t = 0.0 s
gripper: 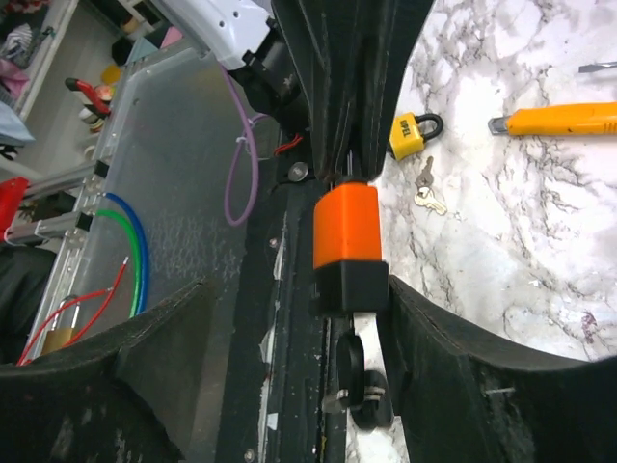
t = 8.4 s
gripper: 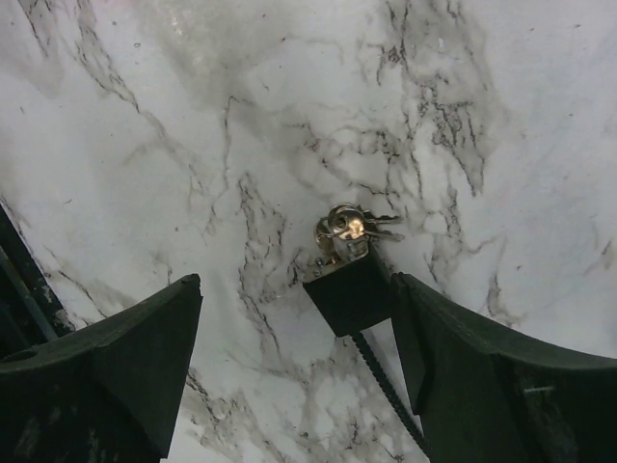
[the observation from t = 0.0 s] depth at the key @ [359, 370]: 11.0cm
